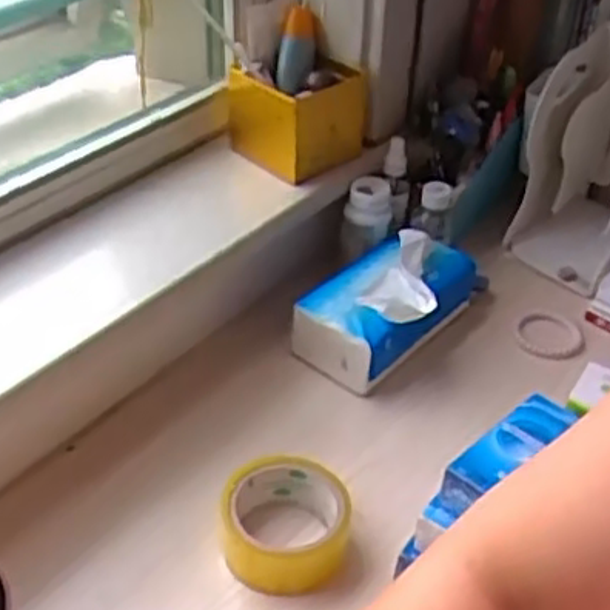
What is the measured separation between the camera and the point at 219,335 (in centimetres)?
91.0

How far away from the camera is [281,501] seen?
29.53 inches

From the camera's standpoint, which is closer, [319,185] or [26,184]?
[26,184]

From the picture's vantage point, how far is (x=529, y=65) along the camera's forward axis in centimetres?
106.6

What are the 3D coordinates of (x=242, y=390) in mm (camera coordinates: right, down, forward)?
(-58, 80, 872)

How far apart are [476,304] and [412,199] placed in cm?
13.3

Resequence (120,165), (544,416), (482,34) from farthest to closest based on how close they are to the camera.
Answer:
(482,34) > (120,165) > (544,416)

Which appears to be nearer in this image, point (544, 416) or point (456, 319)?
point (544, 416)

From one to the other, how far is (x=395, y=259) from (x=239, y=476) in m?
0.293

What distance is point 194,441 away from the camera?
82.6cm

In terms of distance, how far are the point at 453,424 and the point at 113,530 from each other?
1.029 feet

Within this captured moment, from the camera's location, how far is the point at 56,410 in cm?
76.3

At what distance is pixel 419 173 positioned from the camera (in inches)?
39.37

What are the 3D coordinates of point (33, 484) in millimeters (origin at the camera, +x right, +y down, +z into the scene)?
(-221, 146, 767)

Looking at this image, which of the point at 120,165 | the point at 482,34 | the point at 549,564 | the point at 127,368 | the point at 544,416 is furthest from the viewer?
the point at 482,34

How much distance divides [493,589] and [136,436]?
1.676 feet

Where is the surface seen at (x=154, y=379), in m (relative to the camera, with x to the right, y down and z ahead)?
(-0.138, 0.069, 0.859)

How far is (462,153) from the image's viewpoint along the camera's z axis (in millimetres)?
1011

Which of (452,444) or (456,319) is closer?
(452,444)

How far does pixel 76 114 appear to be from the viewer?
118.6cm

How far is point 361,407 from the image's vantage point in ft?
2.804

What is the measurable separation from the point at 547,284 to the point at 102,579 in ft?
1.864

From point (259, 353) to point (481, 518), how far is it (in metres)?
0.553
